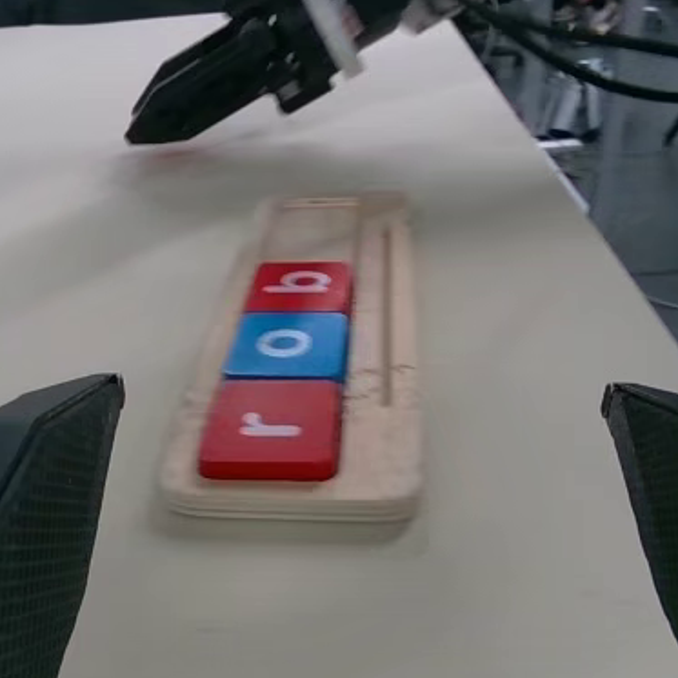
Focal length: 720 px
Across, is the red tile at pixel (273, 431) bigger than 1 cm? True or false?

True

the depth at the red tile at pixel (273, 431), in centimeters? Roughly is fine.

About 17 cm

